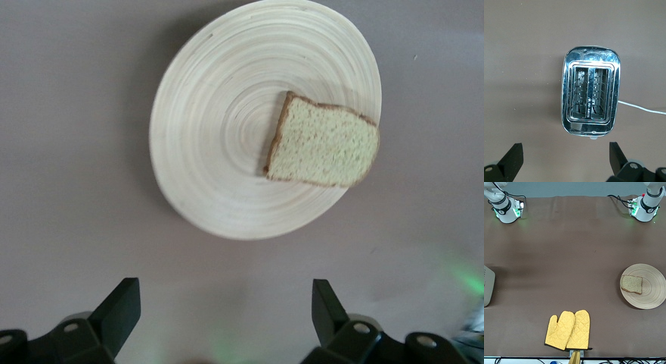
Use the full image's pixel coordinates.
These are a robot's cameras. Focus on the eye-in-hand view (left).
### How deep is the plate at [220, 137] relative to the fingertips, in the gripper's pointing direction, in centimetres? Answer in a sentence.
The approach-axis offset between the TCP and the plate at [220, 137] is 21.7 cm.

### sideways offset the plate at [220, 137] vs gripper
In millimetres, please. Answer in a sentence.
The left-right offset of the plate at [220, 137] with respect to the end effector is 20 mm to the left.

